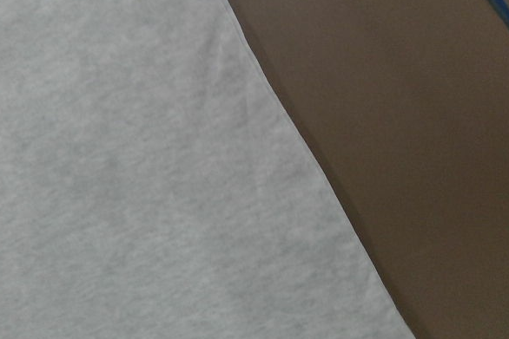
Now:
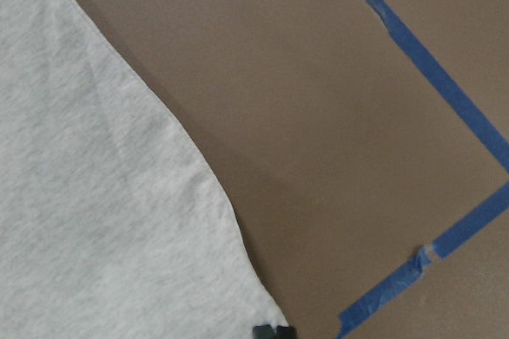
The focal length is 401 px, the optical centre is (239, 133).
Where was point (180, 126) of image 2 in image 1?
[326, 181]
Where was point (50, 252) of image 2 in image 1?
[174, 269]
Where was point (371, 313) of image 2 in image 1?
out of view
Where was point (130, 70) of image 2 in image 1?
[285, 114]
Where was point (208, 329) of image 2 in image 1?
out of view
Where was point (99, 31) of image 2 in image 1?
[260, 71]
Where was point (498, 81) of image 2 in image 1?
out of view
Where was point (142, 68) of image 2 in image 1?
[293, 114]
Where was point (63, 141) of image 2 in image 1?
[207, 168]
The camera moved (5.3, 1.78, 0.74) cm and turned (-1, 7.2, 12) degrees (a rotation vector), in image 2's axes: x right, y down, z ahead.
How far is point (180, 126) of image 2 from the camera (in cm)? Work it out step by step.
In image 1: (326, 181)
Lens distortion: small
Corrected for the turn = (326, 181) rotated by (1, -7.2, -12) degrees = (282, 160)
Disparity in x = 282 - 180 = 102 px
Pixels from centre = 282 - 239 = 43 px
Depth = (focal length * move right - pixels from centre * move ahead) / disparity = (401 * 5.3 - 43 * 0.74) / 102 = (2125.3 - 31.82) / 102 = 2093.48 / 102 = 20.5 cm
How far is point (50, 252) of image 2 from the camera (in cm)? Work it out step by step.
In image 1: (174, 269)
Lens distortion: small
Corrected for the turn = (174, 269) rotated by (1, -7.2, -12) degrees = (152, 280)
Disparity in x = 152 - 50 = 102 px
Pixels from centre = 152 - 239 = -87 px
Depth = (focal length * move right - pixels from centre * move ahead) / disparity = (401 * 5.3 - (-87) * 0.74) / 102 = (2125.3 - (-64.38)) / 102 = 2189.68 / 102 = 21.5 cm
